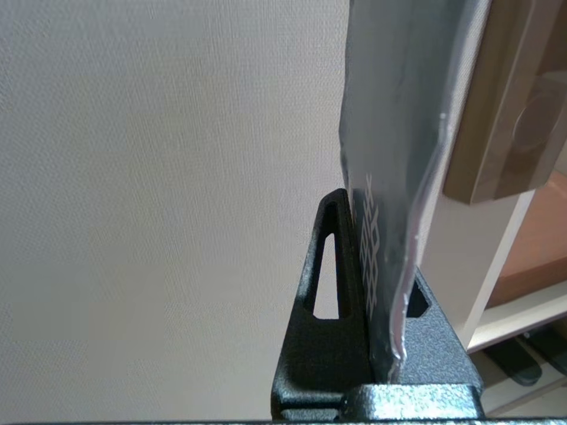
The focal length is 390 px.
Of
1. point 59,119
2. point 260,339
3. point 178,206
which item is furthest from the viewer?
point 260,339

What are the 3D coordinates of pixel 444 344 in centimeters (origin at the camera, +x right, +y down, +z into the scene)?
(3.3, 2.7, 7.6)

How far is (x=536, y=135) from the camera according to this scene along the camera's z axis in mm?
213

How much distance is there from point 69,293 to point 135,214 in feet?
0.174

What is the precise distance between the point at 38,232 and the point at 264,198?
0.100 meters

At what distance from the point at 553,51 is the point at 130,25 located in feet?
0.636

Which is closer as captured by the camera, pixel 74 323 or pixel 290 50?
pixel 290 50

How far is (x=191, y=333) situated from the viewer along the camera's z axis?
0.236 m

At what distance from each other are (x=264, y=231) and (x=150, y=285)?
65mm

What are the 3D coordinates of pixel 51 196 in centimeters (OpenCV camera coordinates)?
(-9.5, -0.6, 16.7)

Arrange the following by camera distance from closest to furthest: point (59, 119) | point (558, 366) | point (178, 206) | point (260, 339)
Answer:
point (59, 119)
point (178, 206)
point (260, 339)
point (558, 366)

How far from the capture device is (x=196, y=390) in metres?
0.267

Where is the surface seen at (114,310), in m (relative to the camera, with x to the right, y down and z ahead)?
(-0.087, 0.051, 0.208)

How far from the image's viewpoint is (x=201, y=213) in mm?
193

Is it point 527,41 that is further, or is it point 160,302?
point 160,302

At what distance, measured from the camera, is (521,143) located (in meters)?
0.213

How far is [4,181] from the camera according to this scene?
0.158 m

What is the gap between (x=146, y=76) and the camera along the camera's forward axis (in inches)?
6.07

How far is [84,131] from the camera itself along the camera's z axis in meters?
0.157

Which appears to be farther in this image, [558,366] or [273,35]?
[558,366]

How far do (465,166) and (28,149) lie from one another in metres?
0.213

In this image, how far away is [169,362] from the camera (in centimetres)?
24.3

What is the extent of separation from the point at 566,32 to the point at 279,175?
0.158 meters
